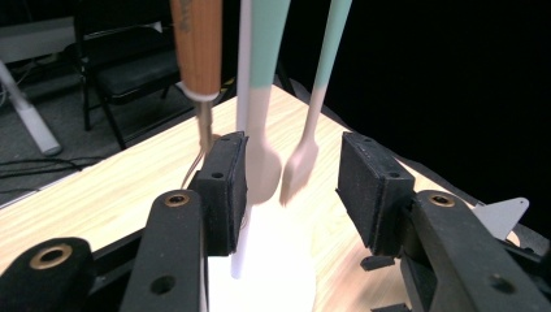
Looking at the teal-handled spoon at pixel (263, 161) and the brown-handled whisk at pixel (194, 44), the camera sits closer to the brown-handled whisk.
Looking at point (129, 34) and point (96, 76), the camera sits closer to point (96, 76).
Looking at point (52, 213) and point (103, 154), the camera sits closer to point (52, 213).
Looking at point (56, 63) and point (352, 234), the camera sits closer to point (352, 234).
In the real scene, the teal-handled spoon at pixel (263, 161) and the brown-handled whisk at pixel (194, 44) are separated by 0.08 m, point to point.
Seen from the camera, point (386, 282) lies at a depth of 0.40 m.
